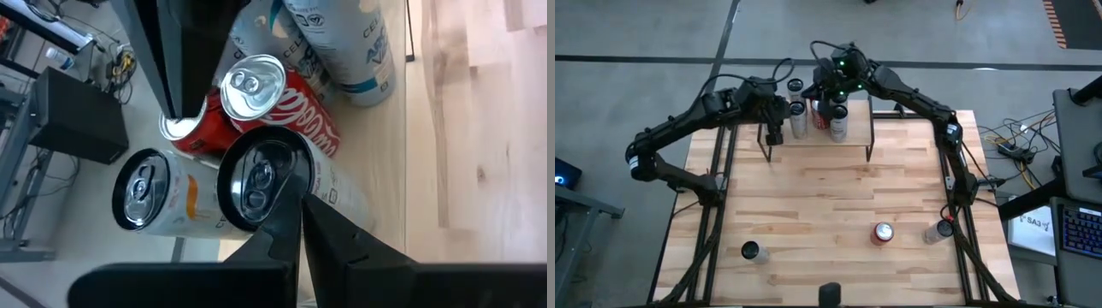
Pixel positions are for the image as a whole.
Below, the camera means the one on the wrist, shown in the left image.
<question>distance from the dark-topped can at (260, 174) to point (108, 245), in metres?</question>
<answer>about 2.274 metres</answer>
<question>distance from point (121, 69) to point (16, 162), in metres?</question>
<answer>about 1.112 metres</answer>
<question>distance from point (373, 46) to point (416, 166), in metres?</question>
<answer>about 0.231 metres</answer>
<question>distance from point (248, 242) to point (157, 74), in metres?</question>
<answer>about 0.079 metres</answer>
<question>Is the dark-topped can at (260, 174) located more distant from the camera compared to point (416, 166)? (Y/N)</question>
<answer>N</answer>
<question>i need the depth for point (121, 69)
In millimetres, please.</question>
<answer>about 2539 millimetres</answer>
